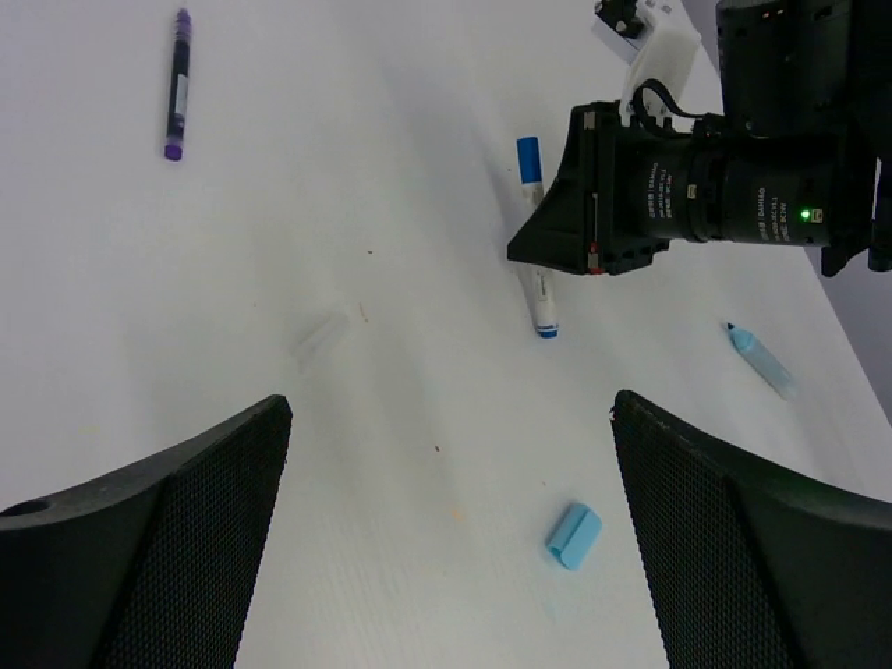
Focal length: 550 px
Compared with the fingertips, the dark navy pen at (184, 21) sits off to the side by 17 centimetres to the left.
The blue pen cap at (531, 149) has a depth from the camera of 39 centimetres.
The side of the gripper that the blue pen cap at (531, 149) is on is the right.
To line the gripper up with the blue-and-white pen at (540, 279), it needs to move 7 centimetres to the right.
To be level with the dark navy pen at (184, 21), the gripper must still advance 30 centimetres.
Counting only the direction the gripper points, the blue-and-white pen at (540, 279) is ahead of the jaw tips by 22 centimetres.
